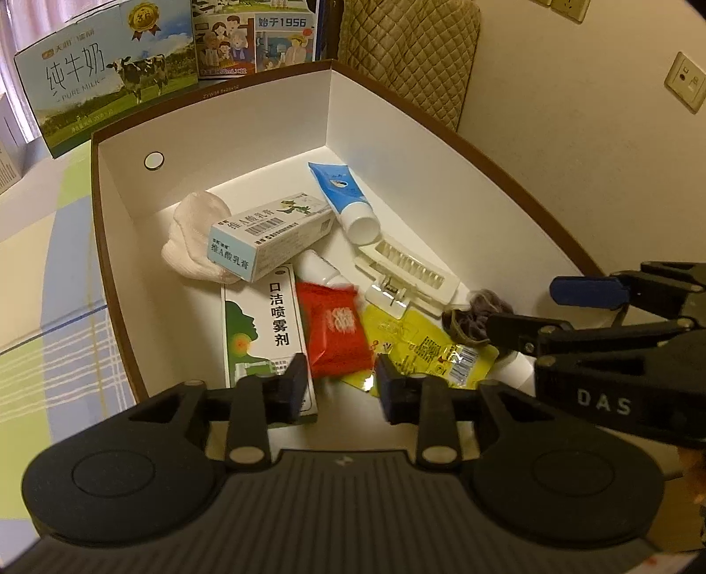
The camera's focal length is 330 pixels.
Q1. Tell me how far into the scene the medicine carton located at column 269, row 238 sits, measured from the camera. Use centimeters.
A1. Approx. 20.0 centimeters

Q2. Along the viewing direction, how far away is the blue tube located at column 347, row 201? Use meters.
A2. Approx. 0.279 meters

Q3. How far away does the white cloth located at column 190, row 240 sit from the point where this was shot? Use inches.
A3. Approx. 8.5 inches

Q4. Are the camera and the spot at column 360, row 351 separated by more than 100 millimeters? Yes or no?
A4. Yes

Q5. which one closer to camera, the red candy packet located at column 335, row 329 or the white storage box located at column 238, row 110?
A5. The red candy packet

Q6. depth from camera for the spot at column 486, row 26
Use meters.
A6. Approx. 0.581 meters

